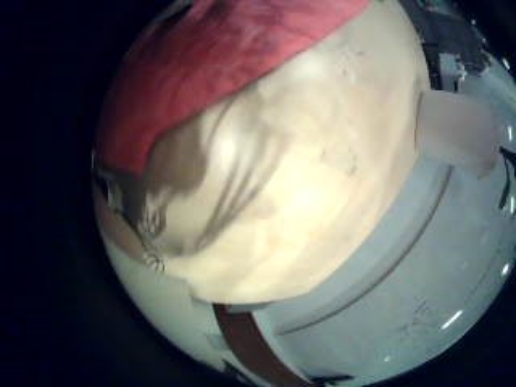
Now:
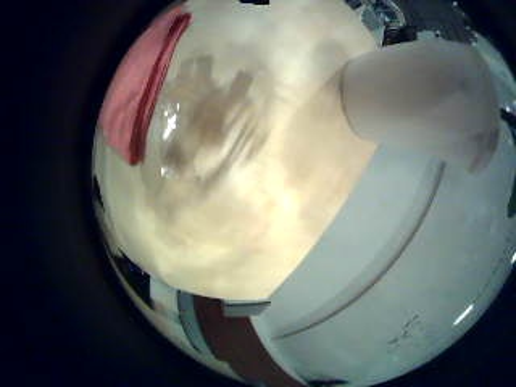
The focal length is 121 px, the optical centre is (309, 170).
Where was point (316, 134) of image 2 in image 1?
[405, 144]
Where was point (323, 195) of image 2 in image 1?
[392, 189]
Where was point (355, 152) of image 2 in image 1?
[411, 158]
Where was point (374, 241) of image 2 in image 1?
[390, 235]
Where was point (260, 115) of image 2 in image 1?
[395, 125]
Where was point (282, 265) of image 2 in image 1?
[347, 252]
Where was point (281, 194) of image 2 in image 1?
[382, 186]
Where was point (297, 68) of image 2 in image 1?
[409, 95]
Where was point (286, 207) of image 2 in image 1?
[379, 196]
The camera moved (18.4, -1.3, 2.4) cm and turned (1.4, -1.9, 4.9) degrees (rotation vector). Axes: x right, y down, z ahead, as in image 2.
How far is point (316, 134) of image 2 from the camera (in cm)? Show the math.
Match in image 1: (405, 144)
Lens distortion: too large to triangulate
Depth ≈ 17.0 cm
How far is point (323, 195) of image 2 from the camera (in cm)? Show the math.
Match in image 1: (392, 189)
Lens distortion: too large to triangulate
Depth ≈ 21.8 cm
